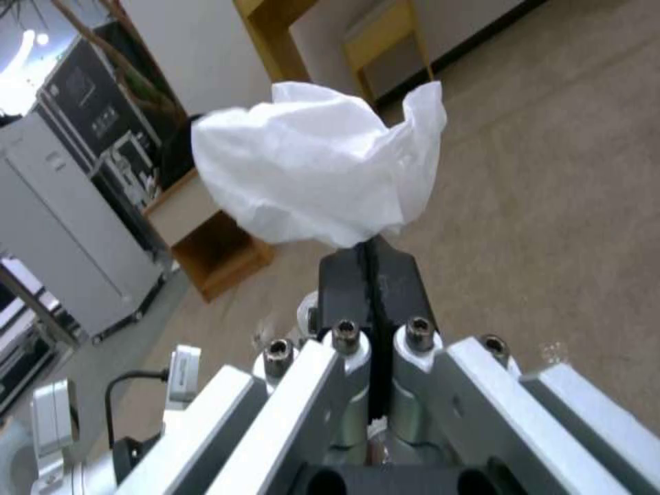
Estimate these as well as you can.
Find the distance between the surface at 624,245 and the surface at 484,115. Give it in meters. 0.725m
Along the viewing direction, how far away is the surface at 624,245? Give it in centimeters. 64.5cm
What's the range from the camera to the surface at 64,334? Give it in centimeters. 268.0cm
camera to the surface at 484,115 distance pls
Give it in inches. 49.9in
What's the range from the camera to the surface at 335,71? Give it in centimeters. 195.9cm
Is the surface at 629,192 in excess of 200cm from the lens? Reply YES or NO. NO
